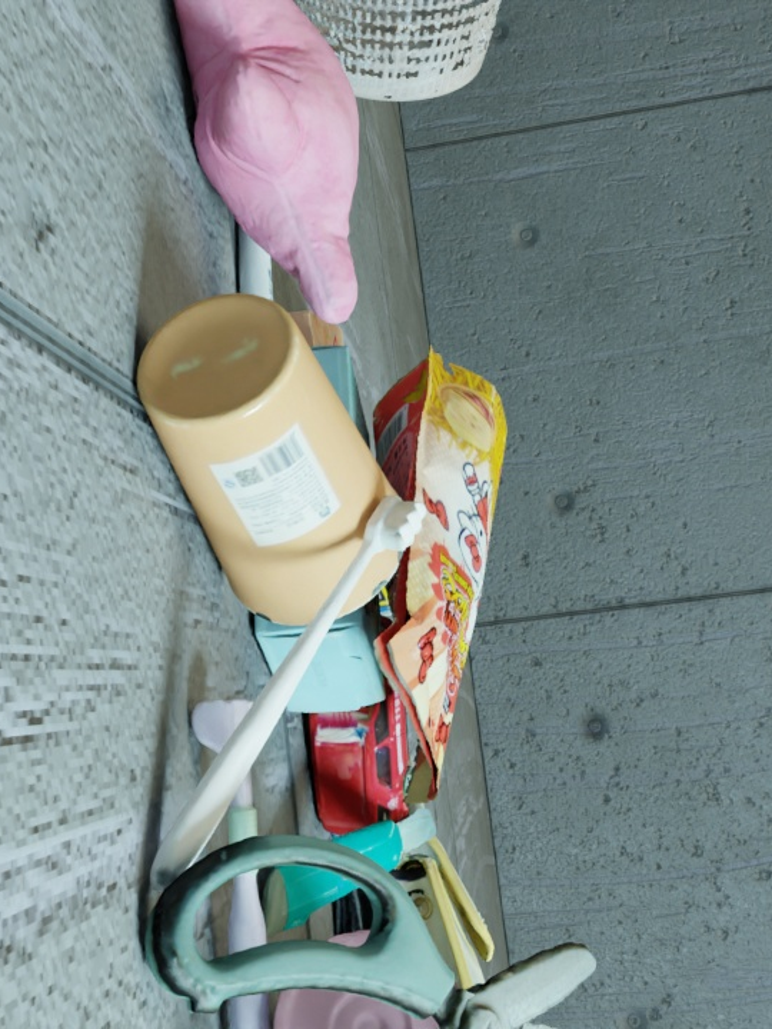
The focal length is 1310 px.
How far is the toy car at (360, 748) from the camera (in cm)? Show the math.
Edge pixels: (384, 678), (384, 819)
Real size across the view ~ 7.3 cm
Size in pixels = 819 - 678 = 141 px
Distance from the camera = focal length * real size / size in pixels = 1310 * 7.3 / 141 = 67.8 cm
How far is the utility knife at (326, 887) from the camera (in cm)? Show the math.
Edge pixels: (264, 910), (433, 818)
Real size across the view ~ 9.0 cm
Size in pixels = sqrt((433 - 264)**2 + (910 - 818)**2) = 192 px
Distance from the camera = focal length * real size / size in pixels = 1310 * 9.0 / 192 = 61.4 cm
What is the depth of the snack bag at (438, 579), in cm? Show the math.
Edge pixels: (487, 381), (423, 798)
Real size across the view ~ 20.8 cm
Size in pixels = sqrt((487 - 423)**2 + (798 - 381)**2) = 422 px
Distance from the camera = focal length * real size / size in pixels = 1310 * 20.8 / 422 = 64.6 cm
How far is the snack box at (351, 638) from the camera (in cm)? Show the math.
Edge pixels: (314, 346), (337, 711)
Real size across the view ~ 18.1 cm
Size in pixels = sqrt((337 - 314)**2 + (711 - 346)**2) = 366 px
Distance from the camera = focal length * real size / size in pixels = 1310 * 18.1 / 366 = 64.8 cm
